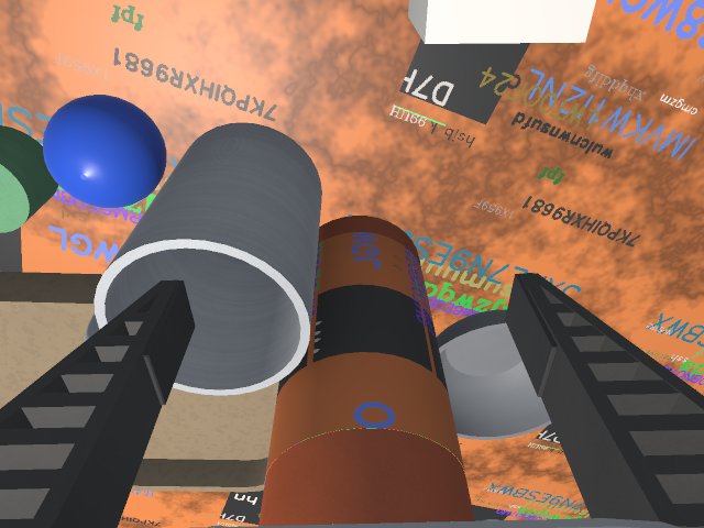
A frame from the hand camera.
Question: Less than 300 mm from the camera: is that where the bottle at x=366, y=395 is?
Answer: yes

Question: Less than 240 mm from the camera: is that where the ball at x=105, y=151 is?
Answer: yes

Question: Less than 290 mm from the camera: is that where the mug at x=242, y=217 is?
Answer: yes

Question: Less than 210 mm from the camera: is that where the bowl at x=488, y=380 is?
Answer: no

Question: Less than 300 mm from the camera: is that where the spot at pixel x=216, y=289 is?
Answer: yes

Question: Less than 90 mm from the camera: is that where the spot at pixel x=395, y=202 is?
Answer: no

